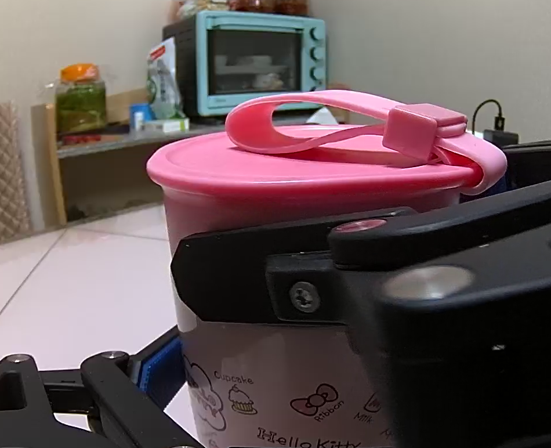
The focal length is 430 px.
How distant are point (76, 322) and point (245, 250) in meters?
0.256

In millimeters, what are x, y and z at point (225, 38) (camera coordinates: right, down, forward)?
(-138, -490, 1079)

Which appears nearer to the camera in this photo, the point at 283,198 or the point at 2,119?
the point at 283,198

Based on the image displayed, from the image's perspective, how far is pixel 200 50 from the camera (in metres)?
1.034

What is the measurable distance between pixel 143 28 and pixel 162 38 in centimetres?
6.9

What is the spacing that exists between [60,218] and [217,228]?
87.4 cm

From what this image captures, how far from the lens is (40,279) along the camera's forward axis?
0.355 m

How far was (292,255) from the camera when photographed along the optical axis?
77 millimetres

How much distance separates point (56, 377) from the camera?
0.102m

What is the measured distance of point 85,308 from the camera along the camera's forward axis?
308 millimetres

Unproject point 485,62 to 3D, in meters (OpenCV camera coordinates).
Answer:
(0.482, -0.380, 0.879)

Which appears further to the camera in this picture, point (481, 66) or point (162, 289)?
point (481, 66)

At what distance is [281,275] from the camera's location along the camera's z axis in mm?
72

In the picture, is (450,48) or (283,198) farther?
(450,48)

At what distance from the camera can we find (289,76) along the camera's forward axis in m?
1.235

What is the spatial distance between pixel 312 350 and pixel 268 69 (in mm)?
1202

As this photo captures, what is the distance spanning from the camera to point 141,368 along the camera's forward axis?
106mm

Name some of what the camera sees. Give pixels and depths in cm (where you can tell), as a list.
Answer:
- pink cap (309, 168)
- pale tiled table (20, 296): 32.3 cm
- pink bottle (251, 354): 9.5 cm
